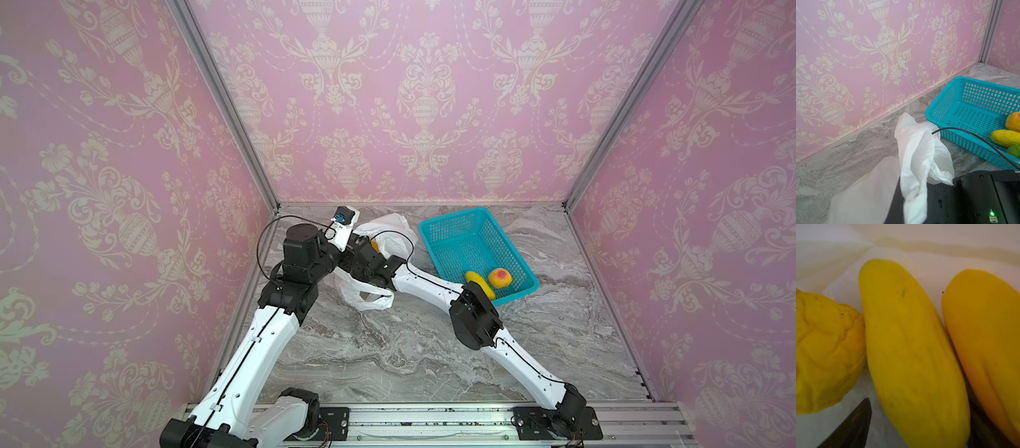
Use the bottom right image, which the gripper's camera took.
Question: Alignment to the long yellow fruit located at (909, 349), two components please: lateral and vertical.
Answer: left by 0.003 meters, up by 0.051 meters

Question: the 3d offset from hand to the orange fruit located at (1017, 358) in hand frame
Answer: right by 0.052 meters, up by 0.048 meters, back by 0.010 meters

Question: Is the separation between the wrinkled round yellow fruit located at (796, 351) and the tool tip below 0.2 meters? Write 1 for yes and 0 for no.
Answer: 1

